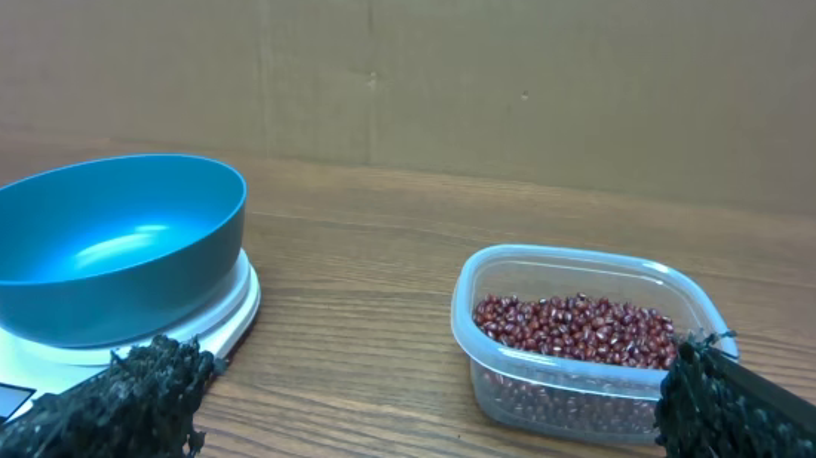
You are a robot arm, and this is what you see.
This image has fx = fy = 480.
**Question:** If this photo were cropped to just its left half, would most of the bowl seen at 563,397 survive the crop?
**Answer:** No.

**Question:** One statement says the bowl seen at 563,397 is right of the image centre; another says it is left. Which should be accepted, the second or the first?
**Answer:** The first.

